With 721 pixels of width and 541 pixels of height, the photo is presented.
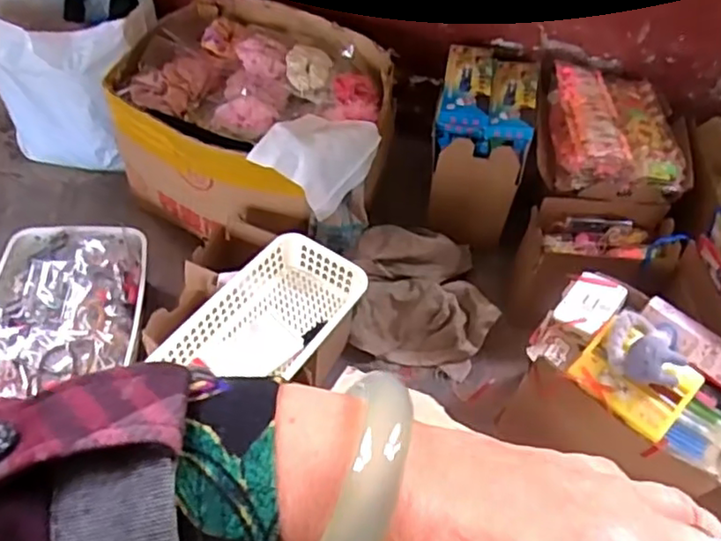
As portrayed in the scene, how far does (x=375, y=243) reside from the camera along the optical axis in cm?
98.8

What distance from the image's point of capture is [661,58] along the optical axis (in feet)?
3.533

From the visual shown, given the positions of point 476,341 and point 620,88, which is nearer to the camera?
point 476,341

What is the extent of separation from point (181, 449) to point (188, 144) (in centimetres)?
75.3

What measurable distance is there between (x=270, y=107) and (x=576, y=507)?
0.840 m

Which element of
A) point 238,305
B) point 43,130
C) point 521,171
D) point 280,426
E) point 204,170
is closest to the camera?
point 280,426

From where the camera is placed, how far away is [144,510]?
15.0cm

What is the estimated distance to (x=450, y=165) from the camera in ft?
3.224

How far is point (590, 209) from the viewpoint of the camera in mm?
950

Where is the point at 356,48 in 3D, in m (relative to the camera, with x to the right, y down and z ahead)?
(-0.006, -0.354, 1.022)

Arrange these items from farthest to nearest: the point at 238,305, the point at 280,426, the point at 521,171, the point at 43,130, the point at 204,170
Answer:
the point at 43,130, the point at 521,171, the point at 204,170, the point at 238,305, the point at 280,426

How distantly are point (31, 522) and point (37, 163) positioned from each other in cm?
113.4

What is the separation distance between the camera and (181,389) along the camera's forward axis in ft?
0.556

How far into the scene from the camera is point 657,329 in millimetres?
725

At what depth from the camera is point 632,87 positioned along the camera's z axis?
3.465ft

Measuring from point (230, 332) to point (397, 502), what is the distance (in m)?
0.613

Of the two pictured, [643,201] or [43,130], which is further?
[43,130]

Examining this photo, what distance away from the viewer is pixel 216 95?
0.955 metres

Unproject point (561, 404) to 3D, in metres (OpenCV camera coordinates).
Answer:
(0.232, 0.155, 0.744)

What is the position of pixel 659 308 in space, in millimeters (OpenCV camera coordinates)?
(346, 44, 744)

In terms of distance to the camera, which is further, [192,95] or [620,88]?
[620,88]

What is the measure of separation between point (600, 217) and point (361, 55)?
17.63 inches

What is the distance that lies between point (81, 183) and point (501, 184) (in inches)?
28.29
